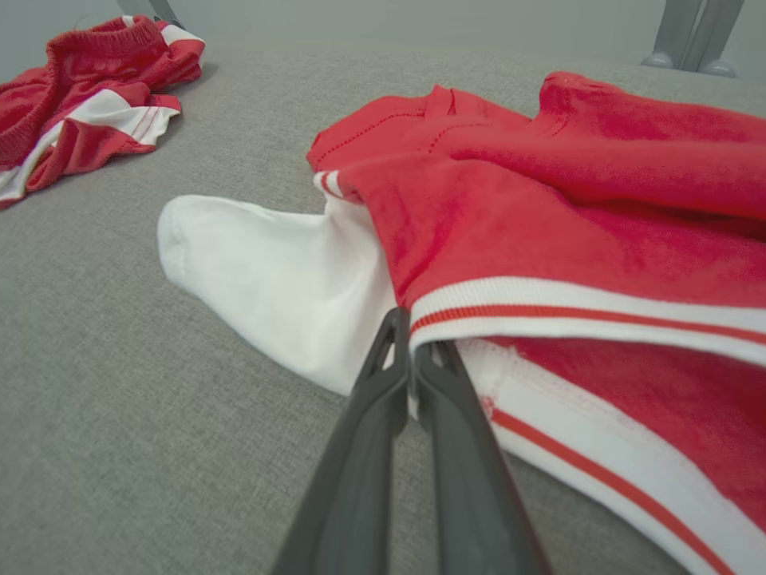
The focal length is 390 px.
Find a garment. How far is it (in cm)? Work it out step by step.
Position in the image: (76, 113)
Edge pixels: (51, 40), (100, 166)
Size in pixels = sqrt((100 - 51)^2 + (166 - 40)^2) = 135 px
Physical size ≈ 9.3 cm
Distance from the camera = focal length * physical size / size in pixels = 390 * 9.3 / 135 = 26.9 cm
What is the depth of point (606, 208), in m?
0.14
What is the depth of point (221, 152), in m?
0.25
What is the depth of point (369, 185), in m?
0.12
